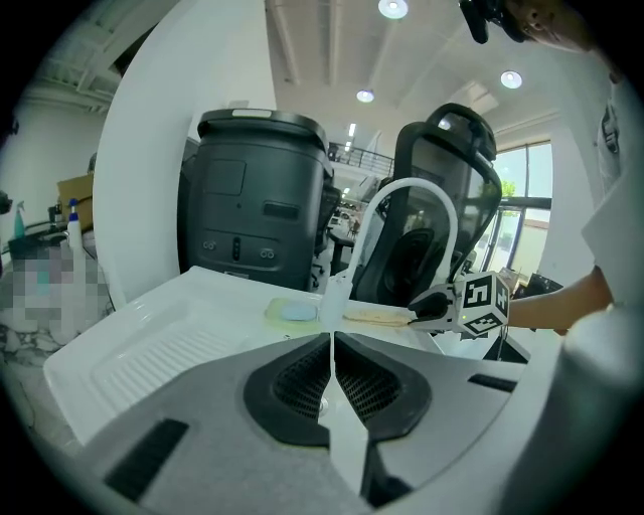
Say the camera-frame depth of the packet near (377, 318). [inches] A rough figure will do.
14
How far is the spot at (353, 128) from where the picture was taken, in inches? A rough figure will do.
170
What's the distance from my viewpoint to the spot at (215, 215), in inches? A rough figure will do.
18
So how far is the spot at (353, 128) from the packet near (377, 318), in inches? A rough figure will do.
243
